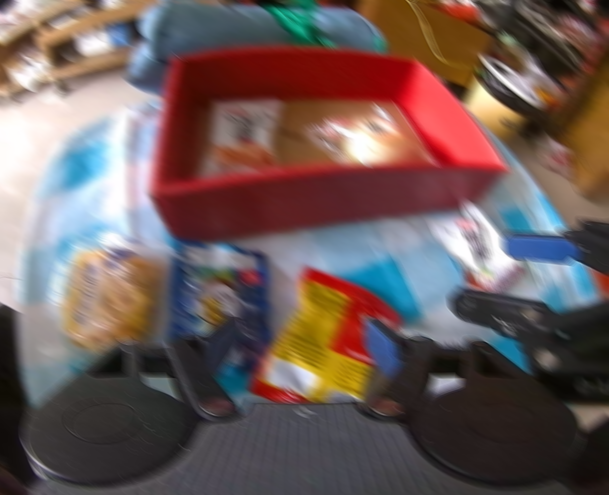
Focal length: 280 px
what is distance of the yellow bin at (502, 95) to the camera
Approx. 0.625 m
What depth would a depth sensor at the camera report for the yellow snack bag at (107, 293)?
Approx. 0.152 m
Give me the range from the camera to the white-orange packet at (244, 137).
Approx. 0.227 m
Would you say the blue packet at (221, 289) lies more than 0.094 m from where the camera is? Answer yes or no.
Yes
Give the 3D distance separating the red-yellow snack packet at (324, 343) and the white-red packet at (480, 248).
Approx. 0.167 m
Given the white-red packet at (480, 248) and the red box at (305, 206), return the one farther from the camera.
The white-red packet
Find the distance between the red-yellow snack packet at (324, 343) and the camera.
Approx. 0.172 m
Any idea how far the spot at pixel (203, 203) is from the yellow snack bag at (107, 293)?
Approx. 0.088 m
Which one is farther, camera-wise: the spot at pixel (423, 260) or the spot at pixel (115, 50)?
The spot at pixel (115, 50)
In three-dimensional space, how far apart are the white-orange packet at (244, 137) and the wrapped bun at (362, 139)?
Approx. 0.101 m
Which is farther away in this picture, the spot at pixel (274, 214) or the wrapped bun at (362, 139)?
The wrapped bun at (362, 139)
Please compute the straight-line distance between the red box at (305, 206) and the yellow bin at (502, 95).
Approx. 0.898 m
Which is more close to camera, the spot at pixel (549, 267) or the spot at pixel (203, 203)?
The spot at pixel (203, 203)
